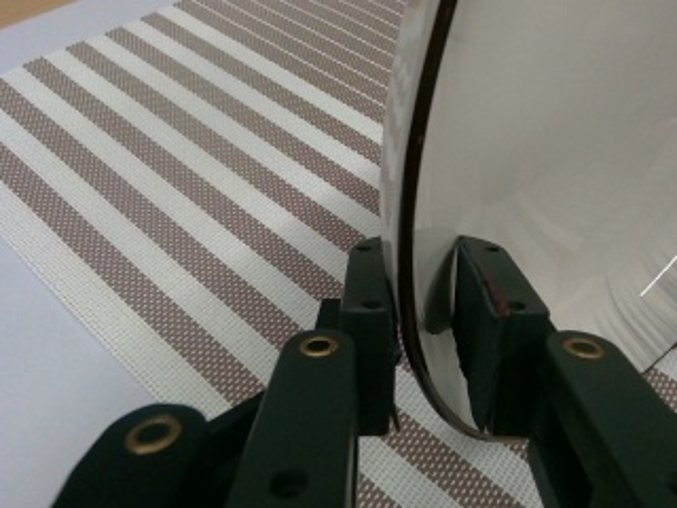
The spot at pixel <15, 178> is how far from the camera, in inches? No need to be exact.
8 in
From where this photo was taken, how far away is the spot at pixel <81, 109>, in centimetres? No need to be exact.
23 cm
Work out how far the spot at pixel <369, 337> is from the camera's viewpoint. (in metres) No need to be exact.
0.08 m
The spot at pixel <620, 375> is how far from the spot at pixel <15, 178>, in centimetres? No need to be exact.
23 cm
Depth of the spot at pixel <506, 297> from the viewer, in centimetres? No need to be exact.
8 cm
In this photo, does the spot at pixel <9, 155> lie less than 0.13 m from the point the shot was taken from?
no
